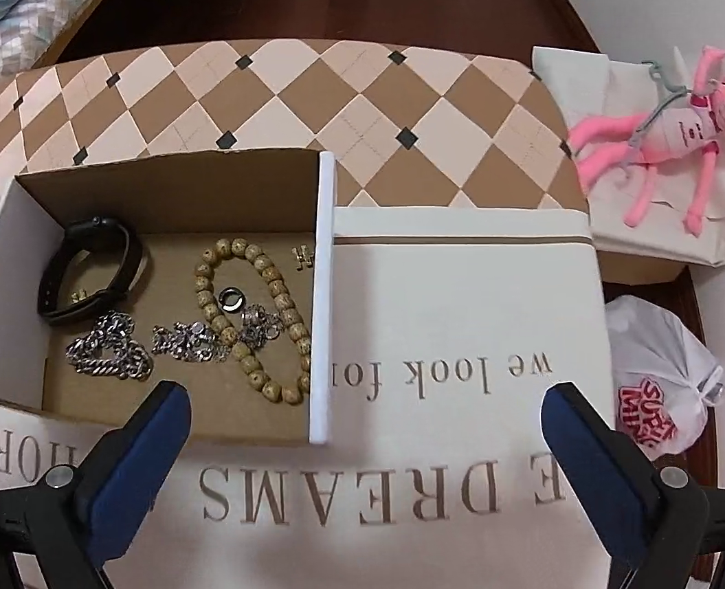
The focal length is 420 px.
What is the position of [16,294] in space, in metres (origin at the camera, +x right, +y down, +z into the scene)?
(-0.191, 0.004, 0.177)

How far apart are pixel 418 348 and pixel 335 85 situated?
199 millimetres

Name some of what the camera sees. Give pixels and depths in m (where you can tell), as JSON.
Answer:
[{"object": "wooden bead bracelet", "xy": [252, 306]}, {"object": "black watch band", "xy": [94, 265]}, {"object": "pink plush toy", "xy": [671, 141], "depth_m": 0.538}, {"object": "white plastic bag", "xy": [661, 389], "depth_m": 0.492}, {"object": "open cardboard box", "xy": [324, 306], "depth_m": 0.151}]

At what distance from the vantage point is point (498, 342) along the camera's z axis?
22.5 cm

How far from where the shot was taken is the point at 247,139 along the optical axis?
0.265 meters

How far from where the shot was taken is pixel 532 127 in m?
0.281

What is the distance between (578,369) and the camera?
0.220 m

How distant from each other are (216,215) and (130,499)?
0.568 ft

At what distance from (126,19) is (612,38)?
1.449 metres

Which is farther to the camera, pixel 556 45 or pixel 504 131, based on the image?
pixel 556 45

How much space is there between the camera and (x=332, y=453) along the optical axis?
202mm

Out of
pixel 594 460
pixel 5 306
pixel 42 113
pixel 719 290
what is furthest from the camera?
pixel 719 290

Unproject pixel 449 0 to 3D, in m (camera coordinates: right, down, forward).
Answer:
(0.271, -0.901, 1.058)

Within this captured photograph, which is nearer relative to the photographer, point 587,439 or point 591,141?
point 587,439

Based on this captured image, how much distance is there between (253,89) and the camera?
28.2cm

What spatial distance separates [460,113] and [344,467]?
0.245 meters

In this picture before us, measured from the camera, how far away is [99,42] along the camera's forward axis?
95.6 centimetres

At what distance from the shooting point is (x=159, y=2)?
1.027 meters
